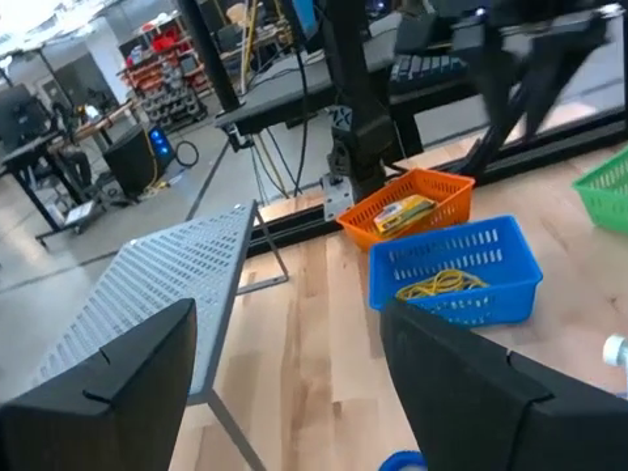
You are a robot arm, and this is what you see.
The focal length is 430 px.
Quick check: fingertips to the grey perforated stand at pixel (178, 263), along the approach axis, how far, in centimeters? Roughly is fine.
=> 36 centimeters
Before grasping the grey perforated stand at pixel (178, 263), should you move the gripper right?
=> No
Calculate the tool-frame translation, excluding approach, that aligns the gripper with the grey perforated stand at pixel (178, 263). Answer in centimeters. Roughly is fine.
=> Left by 10 centimeters, down by 14 centimeters
